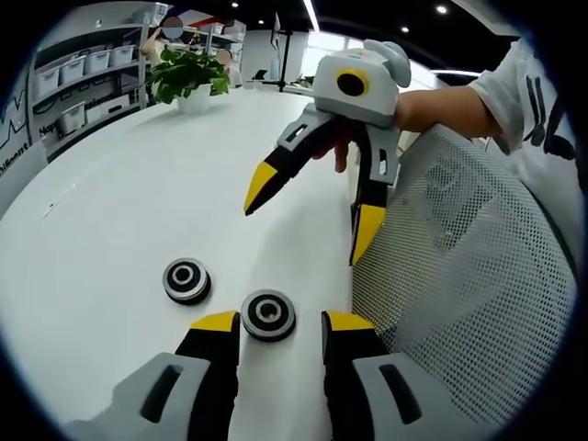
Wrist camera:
Between the spot at pixel 386,152 and the spot at pixel 397,359, what's closest to the camera? Format: JSON
=> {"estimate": "spot at pixel 397,359"}
between the spot at pixel 165,90 and the spot at pixel 187,170 which is further from camera
Format: JSON
=> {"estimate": "spot at pixel 165,90"}
I want to know how far the spot at pixel 283,203 is from the camera. Measure in centimeters. Format: JSON
=> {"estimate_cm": 26.5}
What is the Euclidean distance between the spot at pixel 397,359 and the spot at pixel 187,170? Measure in centimeters. Format: JSON
=> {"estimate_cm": 36.0}
Estimate the distance from the camera to the spot at pixel 279,306. Measure in centimeters. Format: JSON
=> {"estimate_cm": 14.2}
Give me the range from the camera to the spot at pixel 381,73. Measure in centimeters. Format: JSON
=> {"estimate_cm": 10.0}
